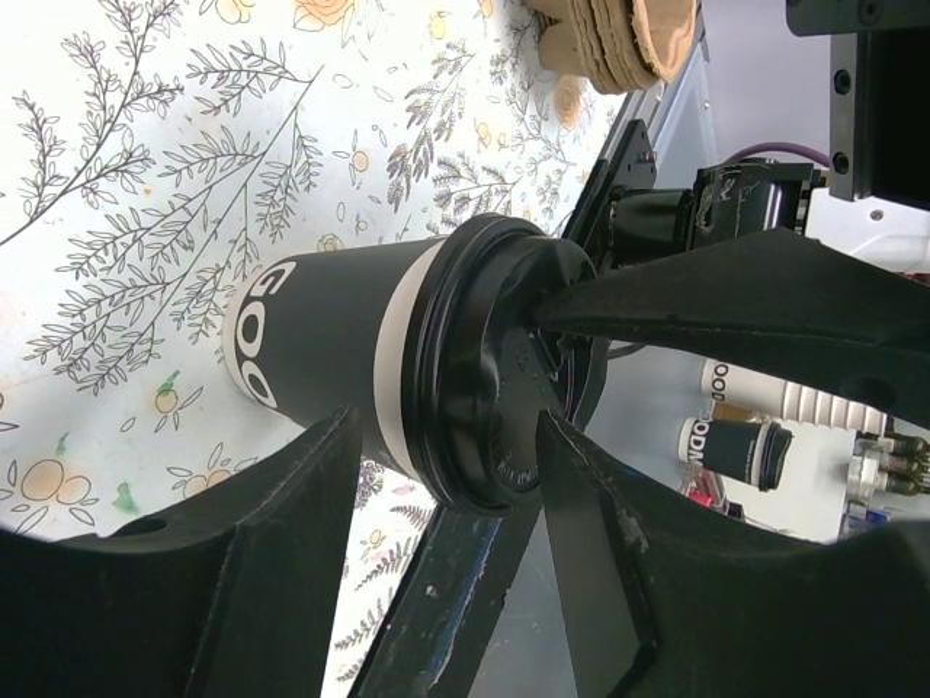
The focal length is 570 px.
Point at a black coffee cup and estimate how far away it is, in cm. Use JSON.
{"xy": [744, 451], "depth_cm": 70.6}
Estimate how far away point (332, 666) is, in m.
0.286
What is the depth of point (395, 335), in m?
0.143
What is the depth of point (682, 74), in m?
0.580
